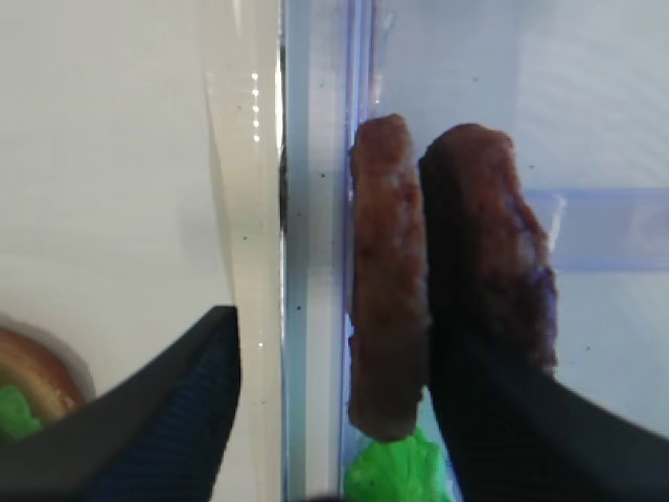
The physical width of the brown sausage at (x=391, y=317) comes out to 15 mm.
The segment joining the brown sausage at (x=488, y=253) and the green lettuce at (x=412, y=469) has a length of 131 mm.
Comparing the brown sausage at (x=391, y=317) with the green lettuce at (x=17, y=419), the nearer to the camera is the brown sausage.
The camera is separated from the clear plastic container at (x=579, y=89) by 186 mm.
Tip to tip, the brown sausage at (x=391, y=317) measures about 81 mm.
